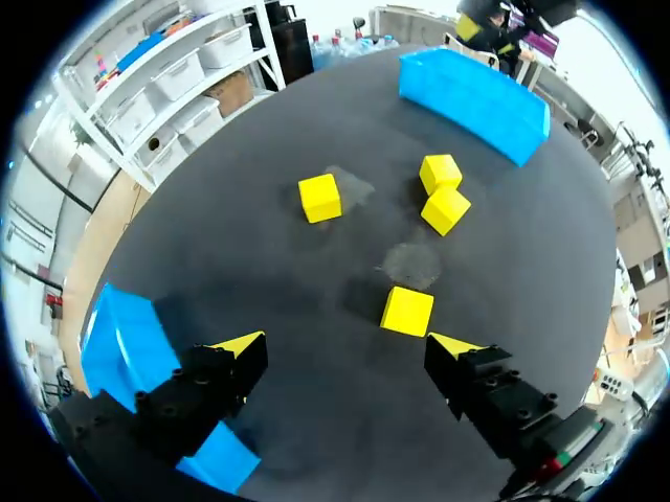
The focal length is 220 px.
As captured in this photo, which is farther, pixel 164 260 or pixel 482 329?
pixel 164 260

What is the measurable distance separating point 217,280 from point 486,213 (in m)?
0.29

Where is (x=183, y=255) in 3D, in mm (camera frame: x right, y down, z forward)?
(-184, 0, 202)

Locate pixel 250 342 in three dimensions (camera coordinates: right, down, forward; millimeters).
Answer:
(-47, 43, 96)

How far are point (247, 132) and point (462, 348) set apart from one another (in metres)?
0.35

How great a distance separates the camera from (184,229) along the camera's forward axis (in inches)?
8.41

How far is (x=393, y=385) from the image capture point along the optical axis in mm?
154

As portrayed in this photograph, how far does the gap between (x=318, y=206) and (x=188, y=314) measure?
0.17 meters

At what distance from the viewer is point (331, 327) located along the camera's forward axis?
173 millimetres

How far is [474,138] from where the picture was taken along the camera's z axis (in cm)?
24.0

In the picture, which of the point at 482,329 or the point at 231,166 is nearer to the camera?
the point at 482,329

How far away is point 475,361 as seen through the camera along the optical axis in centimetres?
6.8

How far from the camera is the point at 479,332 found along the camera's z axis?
16.2 centimetres

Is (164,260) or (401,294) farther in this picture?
(164,260)

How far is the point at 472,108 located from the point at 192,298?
1.331 feet

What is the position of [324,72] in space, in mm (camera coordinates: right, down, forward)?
(-42, -360, 320)

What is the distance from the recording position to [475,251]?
0.19m

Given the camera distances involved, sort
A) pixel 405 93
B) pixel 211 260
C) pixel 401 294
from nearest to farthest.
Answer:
1. pixel 401 294
2. pixel 211 260
3. pixel 405 93

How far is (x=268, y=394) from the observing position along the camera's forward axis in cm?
15.4

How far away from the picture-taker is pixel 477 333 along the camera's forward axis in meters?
0.16

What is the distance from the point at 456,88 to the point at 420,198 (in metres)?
0.17

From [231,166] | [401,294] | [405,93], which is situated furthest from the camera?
[405,93]

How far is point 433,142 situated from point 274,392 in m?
0.32
